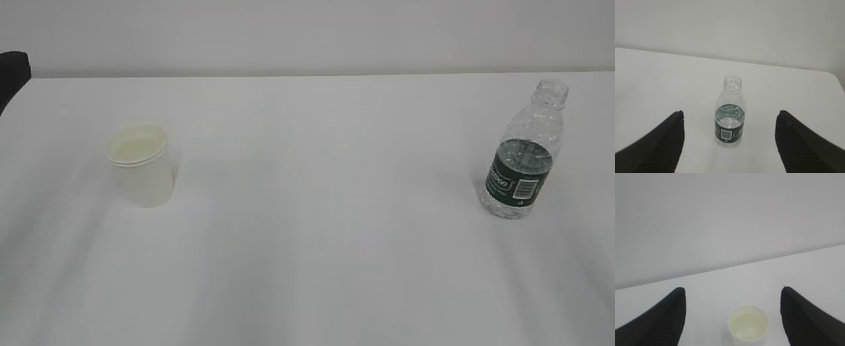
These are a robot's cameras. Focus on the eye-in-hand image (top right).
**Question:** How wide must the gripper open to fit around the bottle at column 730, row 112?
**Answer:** 6 cm

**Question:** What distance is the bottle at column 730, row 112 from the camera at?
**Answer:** 32 cm

